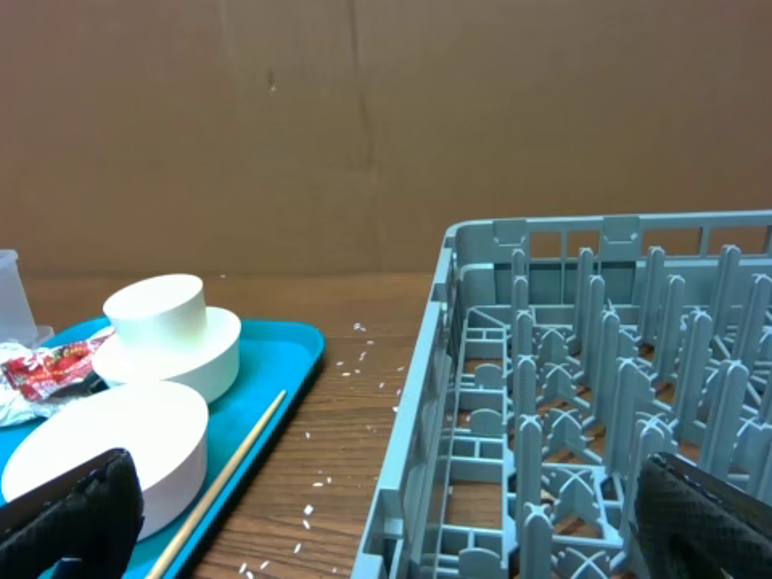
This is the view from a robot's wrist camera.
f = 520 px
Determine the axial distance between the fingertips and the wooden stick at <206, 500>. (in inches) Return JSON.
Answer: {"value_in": 6.3}
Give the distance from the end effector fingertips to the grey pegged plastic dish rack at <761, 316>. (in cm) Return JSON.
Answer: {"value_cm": 38.0}
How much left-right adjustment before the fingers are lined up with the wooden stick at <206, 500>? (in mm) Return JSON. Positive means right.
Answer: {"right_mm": -110}
